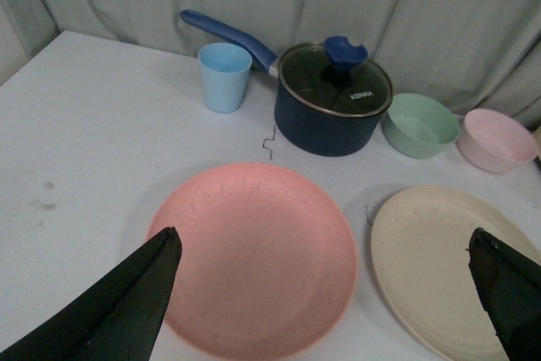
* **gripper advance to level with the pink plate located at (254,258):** 207 mm
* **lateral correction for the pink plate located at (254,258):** left
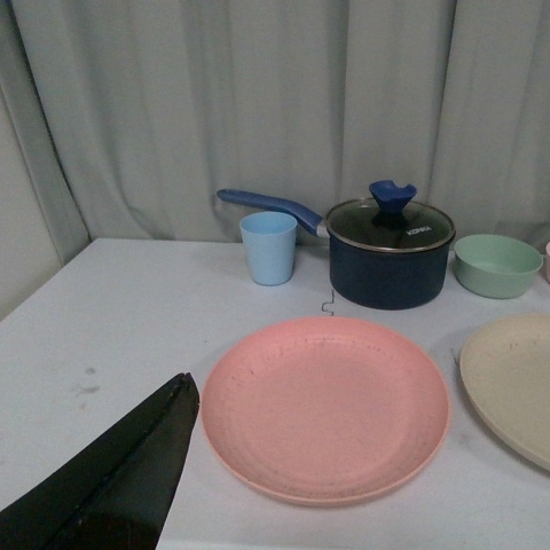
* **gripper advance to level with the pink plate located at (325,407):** 242 mm
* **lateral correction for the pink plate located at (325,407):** left
